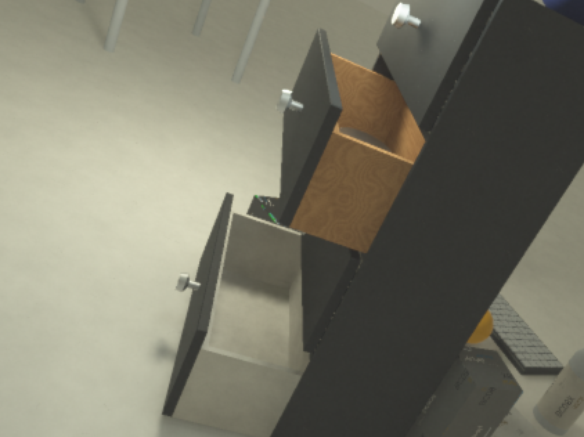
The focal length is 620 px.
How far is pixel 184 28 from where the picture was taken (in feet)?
7.348

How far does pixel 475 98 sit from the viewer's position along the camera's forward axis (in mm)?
546

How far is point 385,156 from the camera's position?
1.929ft

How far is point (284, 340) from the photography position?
3.069ft

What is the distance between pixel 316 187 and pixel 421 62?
172 millimetres

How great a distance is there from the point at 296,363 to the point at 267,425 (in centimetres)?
11.7

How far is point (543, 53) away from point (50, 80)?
118.1cm

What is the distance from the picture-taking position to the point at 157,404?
0.763m

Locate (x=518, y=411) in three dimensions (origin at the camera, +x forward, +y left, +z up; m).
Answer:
(1.016, -0.385, -0.330)

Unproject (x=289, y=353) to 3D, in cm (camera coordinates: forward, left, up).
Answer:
(90.7, 0.2, -19.6)

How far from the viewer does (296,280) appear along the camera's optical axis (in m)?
1.028

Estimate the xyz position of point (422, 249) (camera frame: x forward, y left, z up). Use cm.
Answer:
(62.1, -13.3, -3.2)

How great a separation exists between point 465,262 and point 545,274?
43.21 inches

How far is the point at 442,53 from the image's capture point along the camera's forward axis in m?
0.576

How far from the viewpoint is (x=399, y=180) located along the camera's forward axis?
600mm

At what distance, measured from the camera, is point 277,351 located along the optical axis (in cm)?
90.8

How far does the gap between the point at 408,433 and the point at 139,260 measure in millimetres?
489
